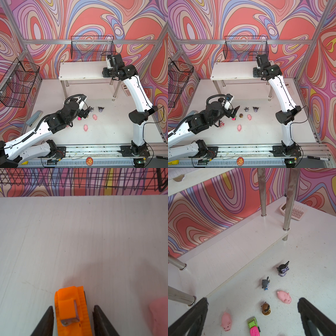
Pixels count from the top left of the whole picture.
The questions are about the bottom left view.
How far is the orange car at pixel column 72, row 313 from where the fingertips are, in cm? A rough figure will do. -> 3
